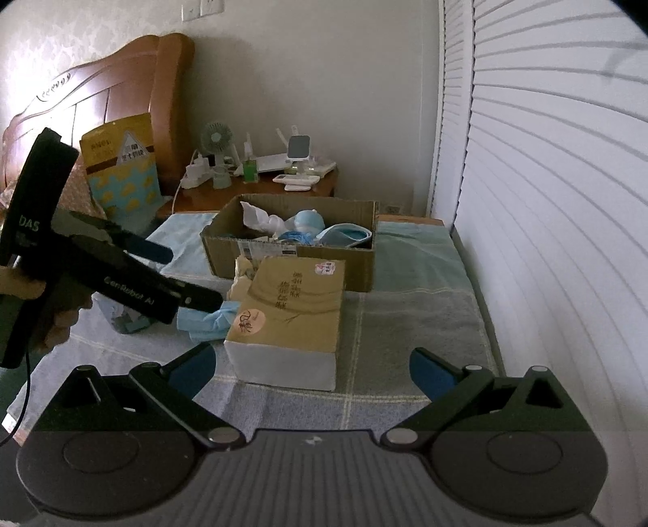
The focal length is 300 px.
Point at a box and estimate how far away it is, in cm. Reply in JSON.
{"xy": [361, 271], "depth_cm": 34.9}
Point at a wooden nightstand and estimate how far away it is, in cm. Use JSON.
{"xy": [201, 198], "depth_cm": 81.8}
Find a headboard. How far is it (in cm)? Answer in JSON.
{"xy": [138, 79], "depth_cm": 77.8}
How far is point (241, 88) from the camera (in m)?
0.889
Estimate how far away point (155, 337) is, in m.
0.325
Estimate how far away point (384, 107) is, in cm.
85.8
